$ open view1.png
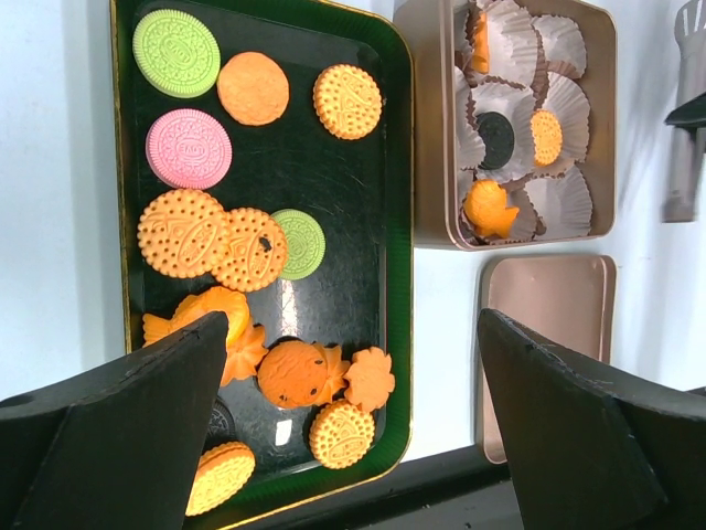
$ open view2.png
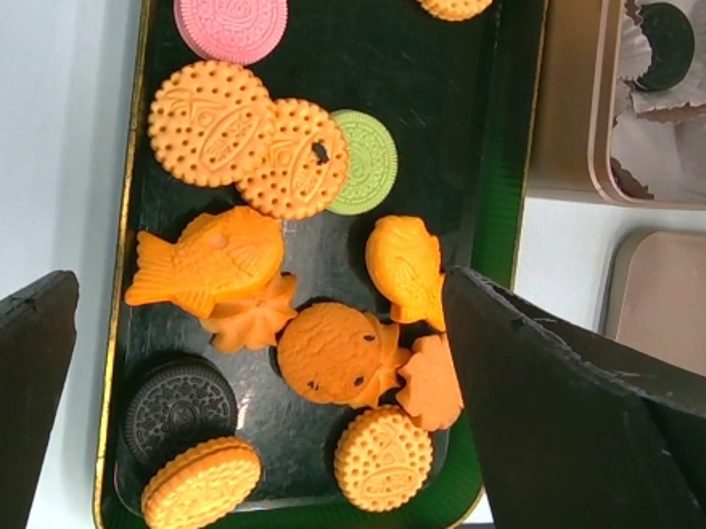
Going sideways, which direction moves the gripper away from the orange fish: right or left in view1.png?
Left.
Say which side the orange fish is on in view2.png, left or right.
Left.
